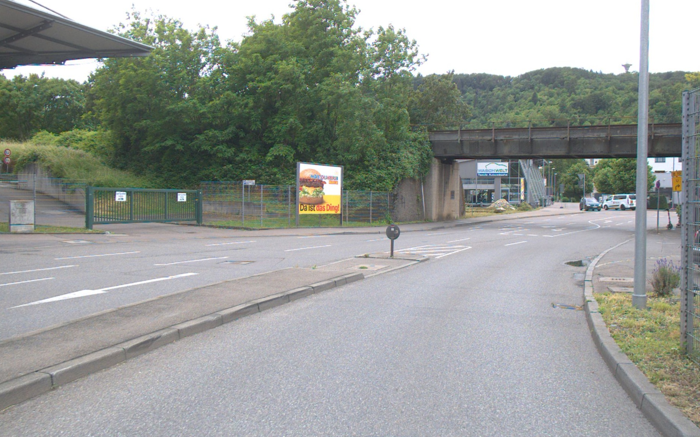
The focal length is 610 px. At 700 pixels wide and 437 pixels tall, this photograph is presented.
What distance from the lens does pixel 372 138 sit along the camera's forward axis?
40974 mm

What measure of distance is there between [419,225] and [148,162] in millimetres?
21368

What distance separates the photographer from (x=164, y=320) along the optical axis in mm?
7397

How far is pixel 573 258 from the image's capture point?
723 inches

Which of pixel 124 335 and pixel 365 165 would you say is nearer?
pixel 124 335

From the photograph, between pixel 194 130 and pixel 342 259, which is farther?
pixel 194 130

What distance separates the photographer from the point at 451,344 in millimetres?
7177

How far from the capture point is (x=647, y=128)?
8.65 metres

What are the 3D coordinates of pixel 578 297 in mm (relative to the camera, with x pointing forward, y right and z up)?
(11084, 4163, -1374)

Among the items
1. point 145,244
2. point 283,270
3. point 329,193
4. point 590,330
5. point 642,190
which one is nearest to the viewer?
point 590,330

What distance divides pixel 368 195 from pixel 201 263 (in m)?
24.5

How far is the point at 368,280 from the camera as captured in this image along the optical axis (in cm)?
1273

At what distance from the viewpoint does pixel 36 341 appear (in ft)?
19.9

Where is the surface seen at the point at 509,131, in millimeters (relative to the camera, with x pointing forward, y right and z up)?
(41443, 10863, 5648)

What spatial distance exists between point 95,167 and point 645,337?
42337mm

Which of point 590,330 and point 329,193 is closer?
point 590,330

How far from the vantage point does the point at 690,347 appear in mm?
5863

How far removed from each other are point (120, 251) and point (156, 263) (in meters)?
4.06

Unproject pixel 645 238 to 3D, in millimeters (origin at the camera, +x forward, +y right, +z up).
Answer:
(8757, 4275, -280)

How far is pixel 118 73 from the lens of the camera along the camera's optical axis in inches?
1757

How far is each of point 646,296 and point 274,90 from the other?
33879 millimetres

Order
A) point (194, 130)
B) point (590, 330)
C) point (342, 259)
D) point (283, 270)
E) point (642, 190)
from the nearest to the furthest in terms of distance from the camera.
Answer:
point (590, 330) → point (642, 190) → point (283, 270) → point (342, 259) → point (194, 130)

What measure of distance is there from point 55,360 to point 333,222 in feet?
103
